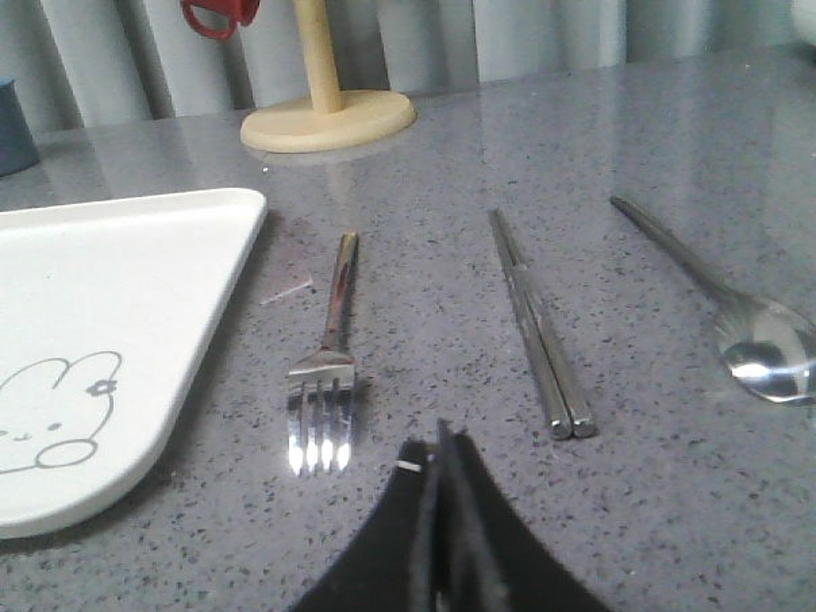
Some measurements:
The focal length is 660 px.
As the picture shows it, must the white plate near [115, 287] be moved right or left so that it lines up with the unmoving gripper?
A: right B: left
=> A: right
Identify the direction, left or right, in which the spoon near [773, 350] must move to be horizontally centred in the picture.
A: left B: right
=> A: left
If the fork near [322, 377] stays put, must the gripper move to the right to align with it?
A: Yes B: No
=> B: No
